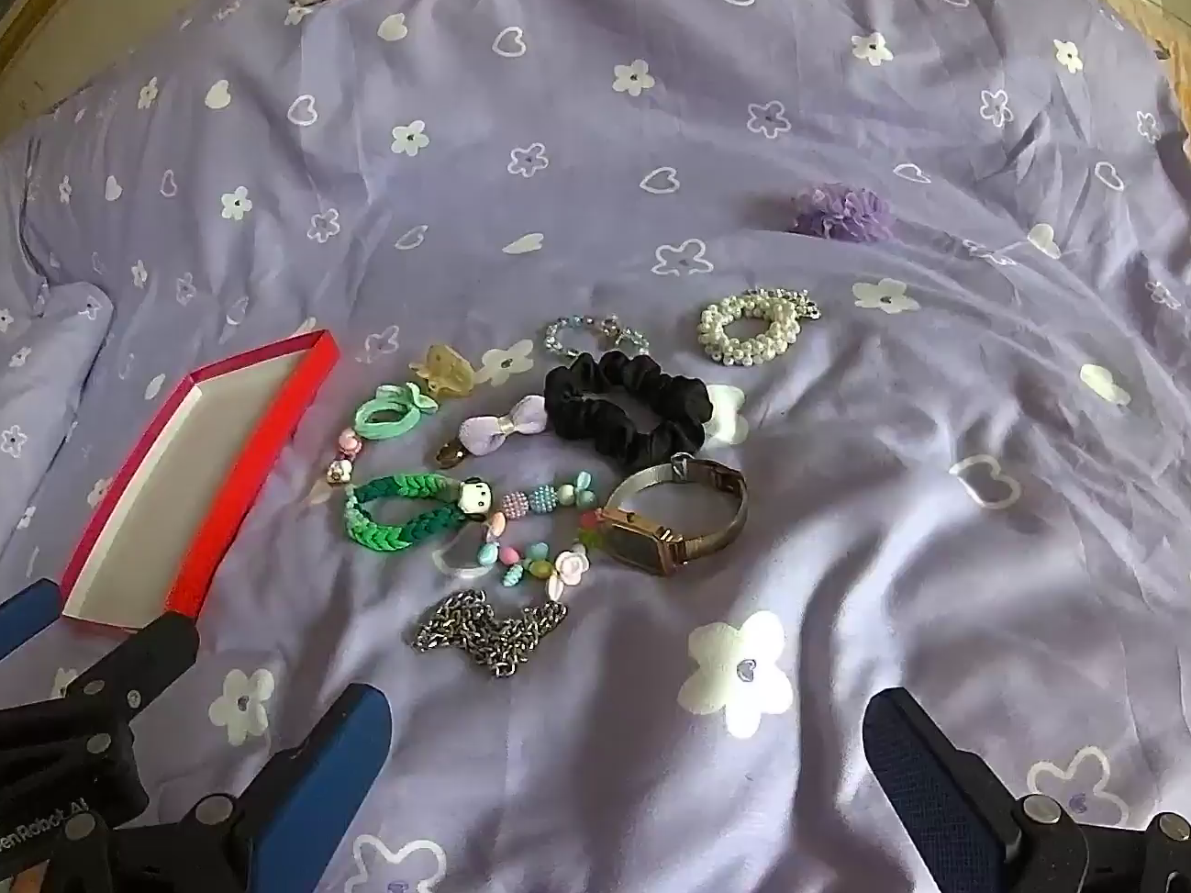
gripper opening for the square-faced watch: 6.8 centimetres
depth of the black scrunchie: 27.6 centimetres
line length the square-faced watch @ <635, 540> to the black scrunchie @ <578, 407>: 8.9 centimetres
